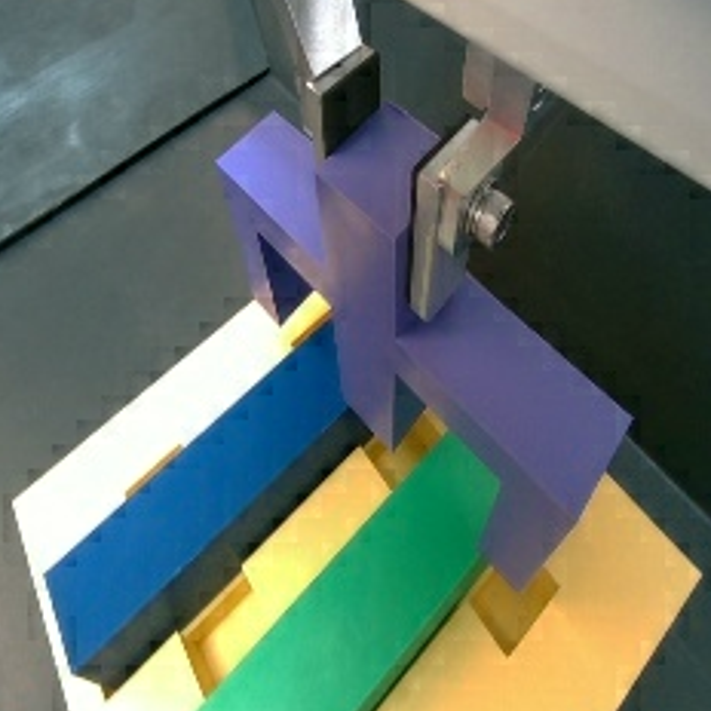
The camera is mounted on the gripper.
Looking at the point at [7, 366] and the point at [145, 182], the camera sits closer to the point at [7, 366].
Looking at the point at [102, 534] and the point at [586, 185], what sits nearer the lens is the point at [102, 534].
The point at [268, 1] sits 17.4 inches from the camera.
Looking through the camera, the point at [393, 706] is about 7.4 inches away.
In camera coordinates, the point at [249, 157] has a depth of 7.6 inches.
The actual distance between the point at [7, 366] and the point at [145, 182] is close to 6.3 inches.
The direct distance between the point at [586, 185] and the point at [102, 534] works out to 10.5 inches.
